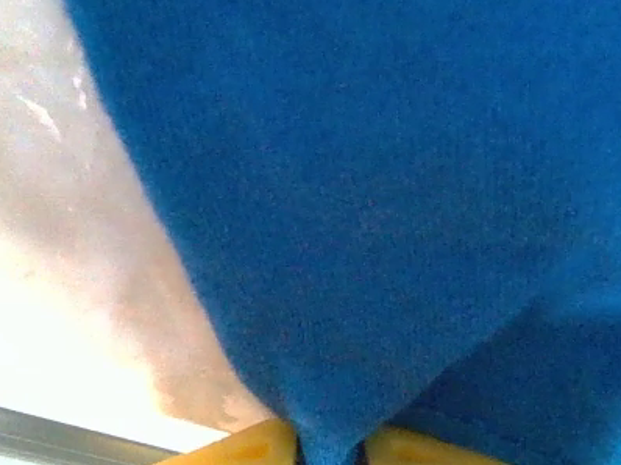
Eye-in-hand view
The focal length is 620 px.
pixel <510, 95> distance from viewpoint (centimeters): 5.5
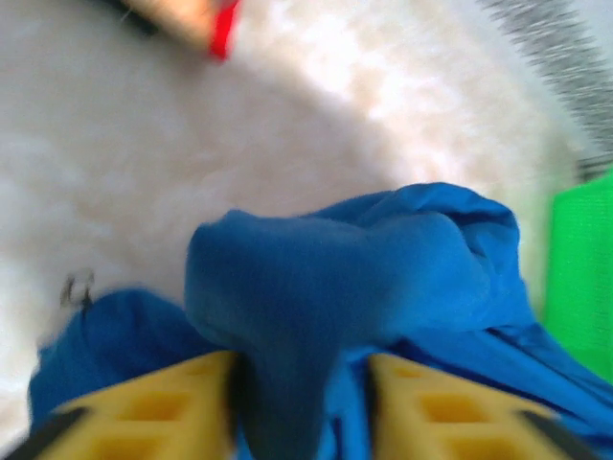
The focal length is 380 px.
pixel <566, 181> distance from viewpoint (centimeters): 71.7
